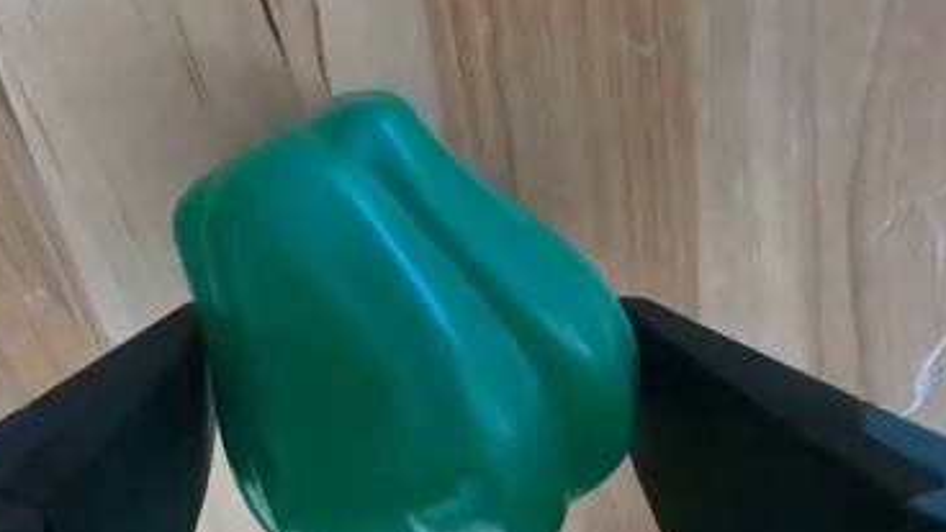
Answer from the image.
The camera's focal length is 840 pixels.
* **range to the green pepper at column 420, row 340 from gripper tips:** 26 millimetres
